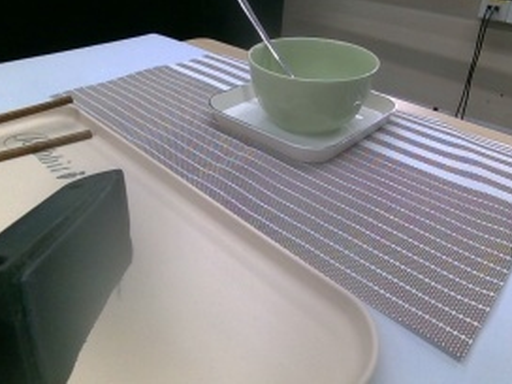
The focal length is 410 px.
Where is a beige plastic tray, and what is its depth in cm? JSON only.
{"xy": [223, 313], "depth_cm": 20.9}
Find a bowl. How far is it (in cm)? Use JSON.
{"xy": [311, 102], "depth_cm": 33.7}
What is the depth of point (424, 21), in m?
1.434
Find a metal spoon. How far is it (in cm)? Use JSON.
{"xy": [262, 31], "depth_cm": 40.9}
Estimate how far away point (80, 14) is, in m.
0.901
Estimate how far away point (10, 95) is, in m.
0.436
